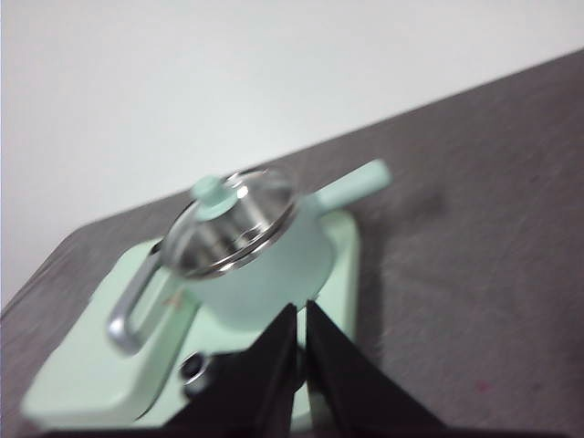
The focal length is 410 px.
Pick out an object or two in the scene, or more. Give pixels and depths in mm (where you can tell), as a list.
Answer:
- chrome handle (122,326): 396 mm
- mint-green small steamer (265,270): 360 mm
- glass lid (234,228)

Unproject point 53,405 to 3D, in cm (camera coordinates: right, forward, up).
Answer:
(-24.1, 40.3, -18.4)

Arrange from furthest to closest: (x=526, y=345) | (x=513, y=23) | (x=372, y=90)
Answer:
(x=372, y=90) → (x=513, y=23) → (x=526, y=345)

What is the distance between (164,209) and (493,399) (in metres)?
0.75

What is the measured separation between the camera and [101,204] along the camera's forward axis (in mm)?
1014

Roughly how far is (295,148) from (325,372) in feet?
2.50

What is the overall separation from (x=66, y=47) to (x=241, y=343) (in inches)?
27.54

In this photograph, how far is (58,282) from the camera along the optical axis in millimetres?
850

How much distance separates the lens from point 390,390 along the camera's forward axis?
0.251 ft

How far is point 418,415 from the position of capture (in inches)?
2.71

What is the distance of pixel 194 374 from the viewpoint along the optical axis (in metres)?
0.37

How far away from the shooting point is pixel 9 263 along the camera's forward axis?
4.018 ft

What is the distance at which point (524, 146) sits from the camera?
20.36 inches

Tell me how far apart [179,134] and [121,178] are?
0.21 metres

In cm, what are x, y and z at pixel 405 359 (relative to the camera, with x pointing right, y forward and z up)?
(9.5, 36.9, -12.7)

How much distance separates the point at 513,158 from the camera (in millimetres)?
509

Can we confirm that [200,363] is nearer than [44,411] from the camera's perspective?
Yes

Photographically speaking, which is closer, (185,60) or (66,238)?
(185,60)
